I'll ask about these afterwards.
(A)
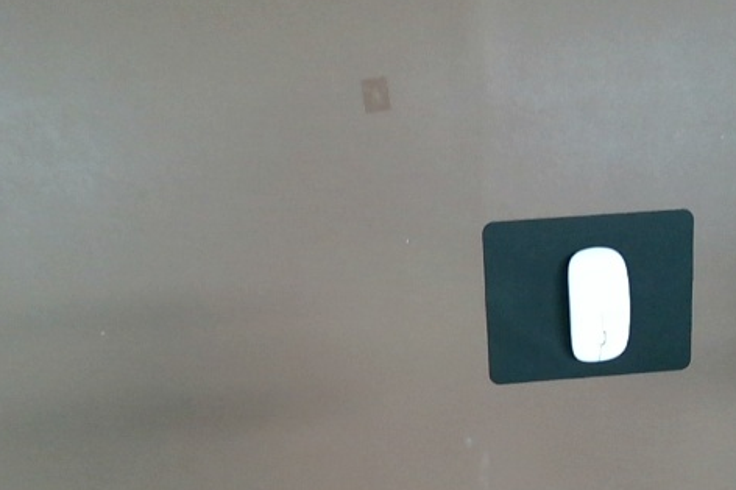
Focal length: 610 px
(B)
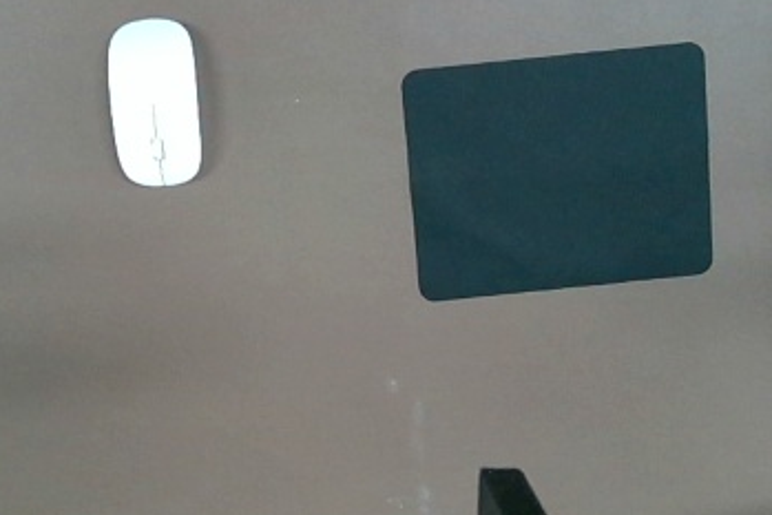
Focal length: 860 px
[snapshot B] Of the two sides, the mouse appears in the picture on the left.
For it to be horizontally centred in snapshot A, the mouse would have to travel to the left.
